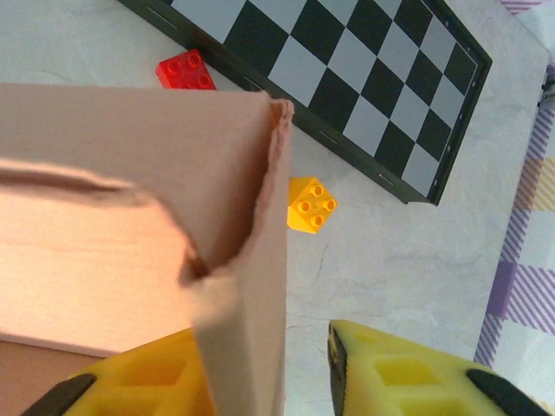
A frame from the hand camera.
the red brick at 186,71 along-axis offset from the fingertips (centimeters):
20
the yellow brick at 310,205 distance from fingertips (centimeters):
17
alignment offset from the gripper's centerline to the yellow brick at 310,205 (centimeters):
right: 2, then down: 4
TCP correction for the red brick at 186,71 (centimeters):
left: 7, then up: 5
